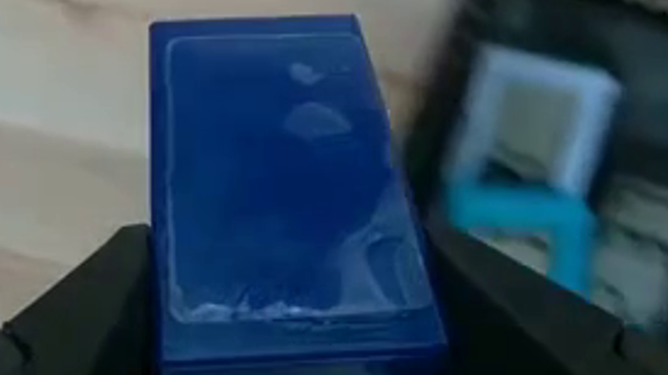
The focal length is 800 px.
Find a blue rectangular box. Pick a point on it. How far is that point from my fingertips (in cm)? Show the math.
Where the fingertips would meet: at (306, 271), depth ≈ 10.9 cm
Blue rectangular box: at (301, 334), depth ≈ 9.1 cm
Forward = object depth − fingertip depth = 9.1 − 10.9 = -1.8 cm
Right of the fingertips ≈ -0.2 cm
Down from the fingertips ≈ 0.4 cm
Total distance = √(forward² + right² + down²) = √((-1.8)² + (-0.2)² + 0.4²) = 1.9 cm
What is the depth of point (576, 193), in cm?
22.0
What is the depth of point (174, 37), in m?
0.123
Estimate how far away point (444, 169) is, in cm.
22.0
